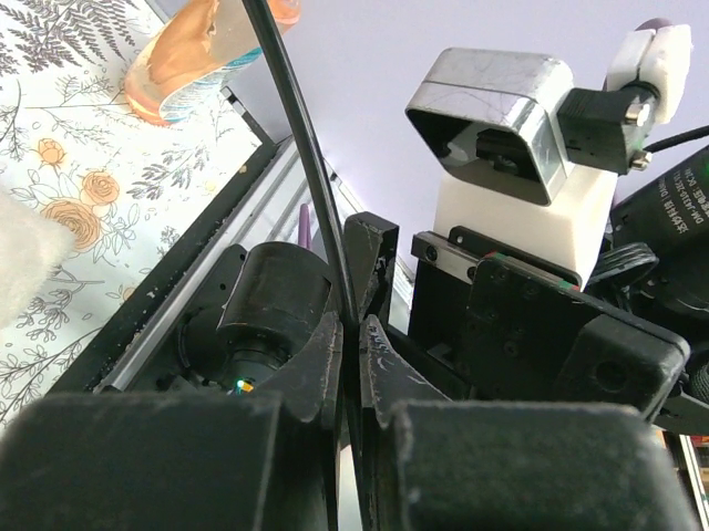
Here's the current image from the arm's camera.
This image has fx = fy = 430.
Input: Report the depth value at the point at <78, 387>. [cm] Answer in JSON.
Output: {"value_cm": 30.0}
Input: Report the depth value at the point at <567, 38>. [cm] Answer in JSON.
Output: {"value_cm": 41.3}
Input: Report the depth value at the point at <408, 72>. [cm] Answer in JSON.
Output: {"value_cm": 47.4}
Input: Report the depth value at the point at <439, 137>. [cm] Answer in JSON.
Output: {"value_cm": 13.4}
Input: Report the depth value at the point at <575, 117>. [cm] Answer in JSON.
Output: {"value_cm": 11.3}
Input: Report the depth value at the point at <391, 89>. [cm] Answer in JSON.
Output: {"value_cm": 49.2}
